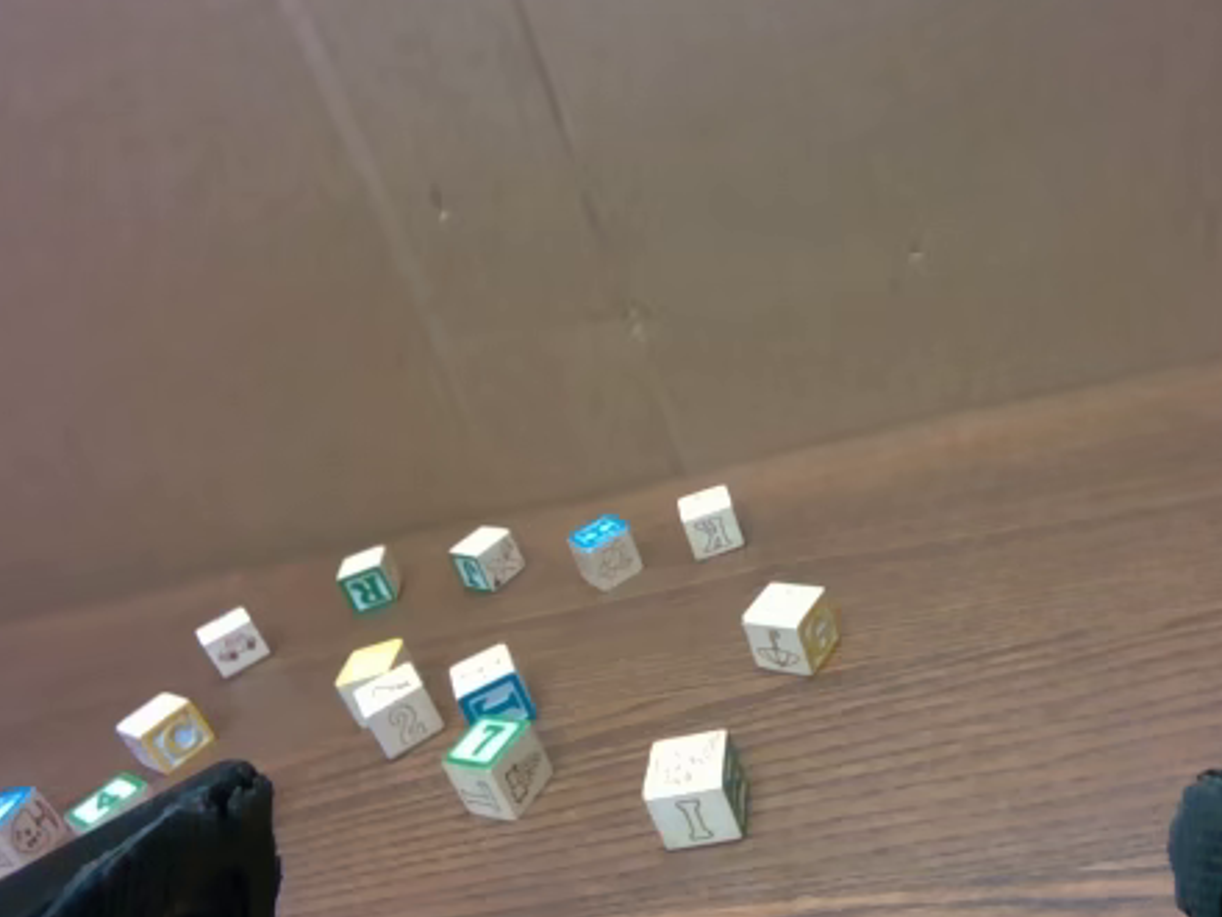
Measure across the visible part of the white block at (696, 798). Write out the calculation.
Actual size ≈ 3.8 cm
Endpoints: (686, 738), (704, 842)
Size in pixels = √((704 − 686)² + (842 − 738)²) = 106 px
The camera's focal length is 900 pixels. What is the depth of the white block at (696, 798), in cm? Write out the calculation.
Distance = focal length × actual size ÷ size in pixels = 900 × 3.8 ÷ 106 = 32.3 cm
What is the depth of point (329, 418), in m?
0.689
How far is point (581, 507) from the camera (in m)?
0.668
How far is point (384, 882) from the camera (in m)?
0.372
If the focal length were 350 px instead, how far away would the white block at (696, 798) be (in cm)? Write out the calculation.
Distance = focal length × actual size ÷ size in pixels = 350 × 3.8 ÷ 106 = 12.5 cm
